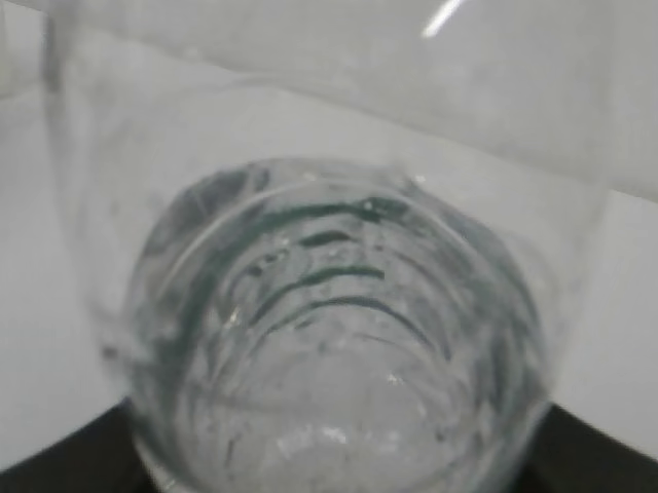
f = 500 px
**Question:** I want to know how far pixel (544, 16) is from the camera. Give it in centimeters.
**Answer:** 37.1 centimeters

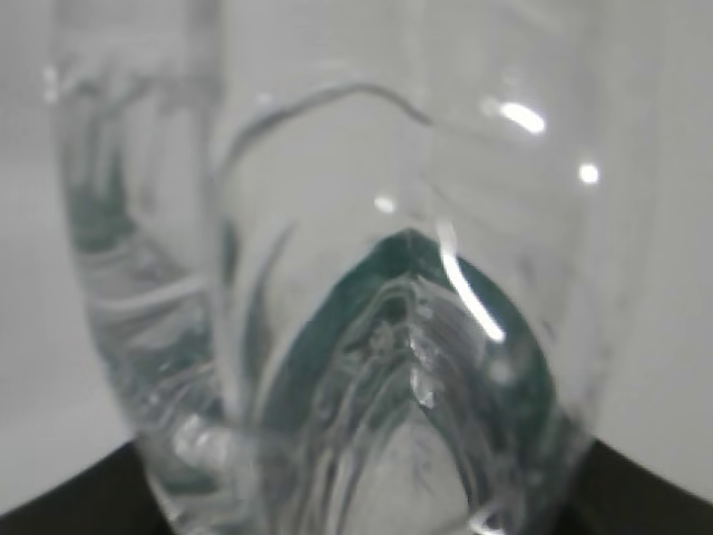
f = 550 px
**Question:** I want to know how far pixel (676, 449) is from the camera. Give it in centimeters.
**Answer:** 34.6 centimeters

